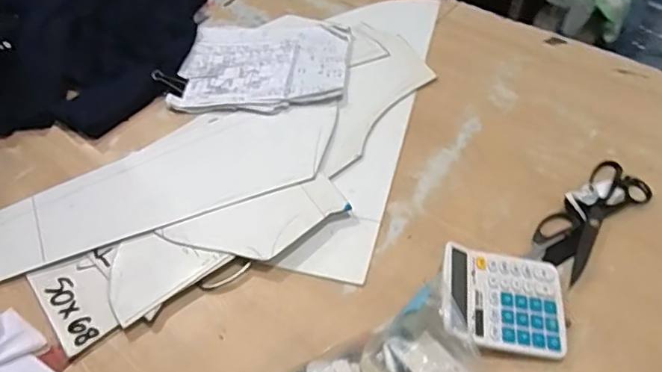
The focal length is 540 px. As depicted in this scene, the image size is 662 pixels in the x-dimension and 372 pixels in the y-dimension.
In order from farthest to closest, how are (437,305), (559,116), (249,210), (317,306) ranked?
(559,116), (249,210), (317,306), (437,305)

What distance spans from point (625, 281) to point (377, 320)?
30.7 centimetres

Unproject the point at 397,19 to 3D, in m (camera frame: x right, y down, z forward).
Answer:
(0.125, -0.313, 1.011)

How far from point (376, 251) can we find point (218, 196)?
23.5 cm

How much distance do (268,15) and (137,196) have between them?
48.7 centimetres

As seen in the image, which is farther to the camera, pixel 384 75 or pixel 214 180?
pixel 384 75

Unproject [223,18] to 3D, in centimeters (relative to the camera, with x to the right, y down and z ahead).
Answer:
(-21.1, -33.1, 106.3)

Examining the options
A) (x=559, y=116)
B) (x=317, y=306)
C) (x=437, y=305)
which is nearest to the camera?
(x=437, y=305)

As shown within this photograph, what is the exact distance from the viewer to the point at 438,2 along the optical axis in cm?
103.8

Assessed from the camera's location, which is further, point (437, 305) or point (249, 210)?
point (249, 210)

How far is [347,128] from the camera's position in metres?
0.844

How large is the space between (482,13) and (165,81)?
0.592 meters

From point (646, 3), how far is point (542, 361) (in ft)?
5.211

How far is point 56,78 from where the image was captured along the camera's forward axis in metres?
0.948

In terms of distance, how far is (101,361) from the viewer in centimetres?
64.0

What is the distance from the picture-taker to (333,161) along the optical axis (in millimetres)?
799

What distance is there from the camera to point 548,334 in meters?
0.617

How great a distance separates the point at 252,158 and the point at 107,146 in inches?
10.00

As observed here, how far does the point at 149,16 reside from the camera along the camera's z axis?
1.042 metres

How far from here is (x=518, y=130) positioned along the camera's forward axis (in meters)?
0.834

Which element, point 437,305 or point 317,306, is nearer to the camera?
point 437,305

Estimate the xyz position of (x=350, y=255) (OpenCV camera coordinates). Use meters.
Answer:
(0.026, 0.091, 0.711)

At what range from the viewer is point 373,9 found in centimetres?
105.1
